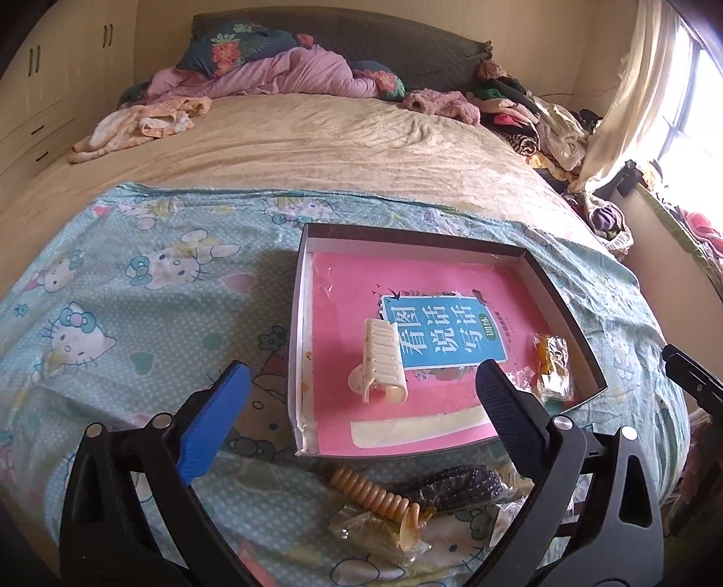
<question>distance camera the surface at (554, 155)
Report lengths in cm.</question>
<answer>Roughly 126.7cm from the viewpoint.</answer>
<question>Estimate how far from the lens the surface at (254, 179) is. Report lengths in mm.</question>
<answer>404mm from the camera.</answer>
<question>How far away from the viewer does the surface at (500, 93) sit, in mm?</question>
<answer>The depth is 1259mm.</answer>
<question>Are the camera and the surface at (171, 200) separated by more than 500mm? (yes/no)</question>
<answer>no</answer>
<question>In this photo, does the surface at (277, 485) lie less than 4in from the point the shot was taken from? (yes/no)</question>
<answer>no</answer>
